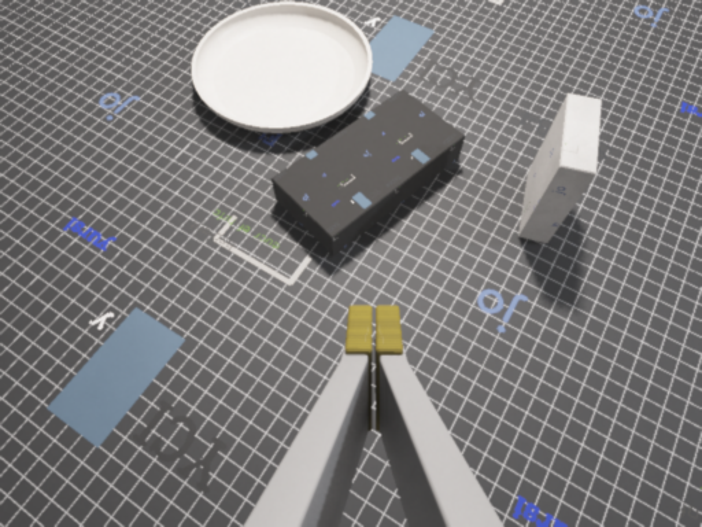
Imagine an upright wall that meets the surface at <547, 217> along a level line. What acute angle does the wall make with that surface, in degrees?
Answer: 0
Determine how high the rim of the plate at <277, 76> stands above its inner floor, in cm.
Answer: 1.6
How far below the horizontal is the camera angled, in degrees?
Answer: 63
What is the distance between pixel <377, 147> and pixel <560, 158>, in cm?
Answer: 13.2
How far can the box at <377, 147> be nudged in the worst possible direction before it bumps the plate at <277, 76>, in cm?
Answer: 2.2
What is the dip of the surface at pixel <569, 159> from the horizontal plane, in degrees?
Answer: 2
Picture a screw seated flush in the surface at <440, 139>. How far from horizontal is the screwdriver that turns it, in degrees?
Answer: 90
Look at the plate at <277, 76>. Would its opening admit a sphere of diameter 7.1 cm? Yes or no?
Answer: yes
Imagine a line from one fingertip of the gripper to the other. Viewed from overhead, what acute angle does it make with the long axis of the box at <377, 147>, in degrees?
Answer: 43
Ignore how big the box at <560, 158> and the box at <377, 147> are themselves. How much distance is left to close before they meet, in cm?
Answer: 5.6
